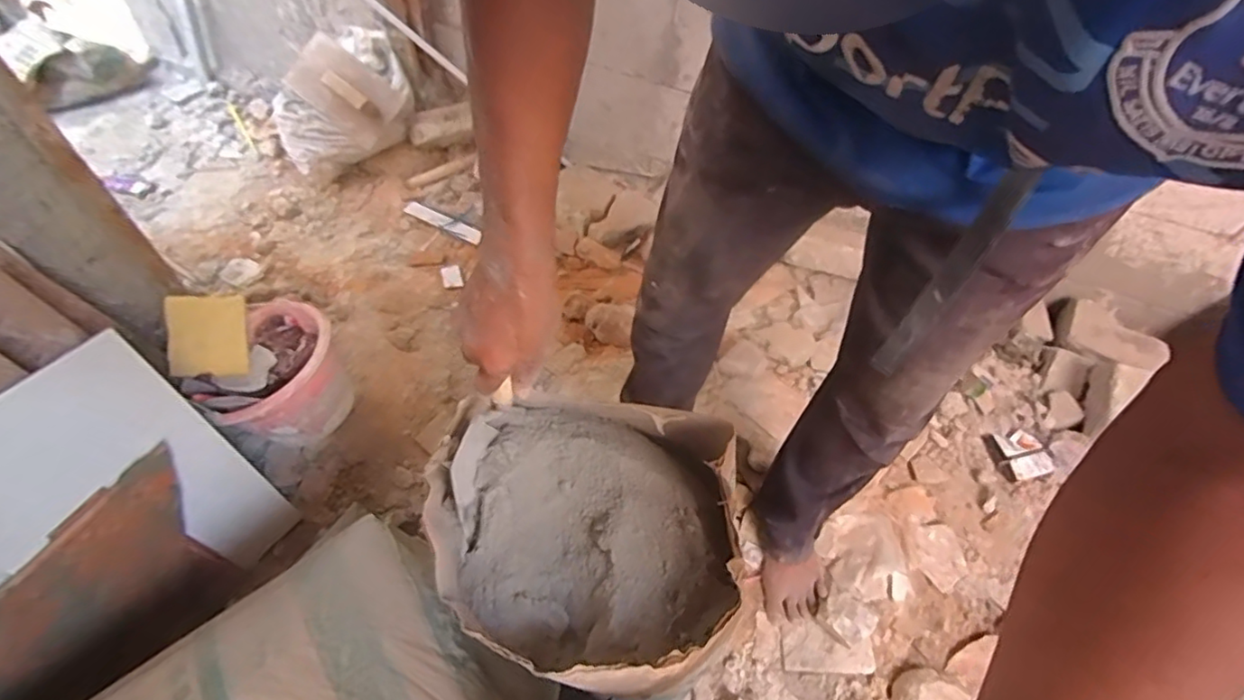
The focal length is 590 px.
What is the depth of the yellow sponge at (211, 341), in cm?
95.7
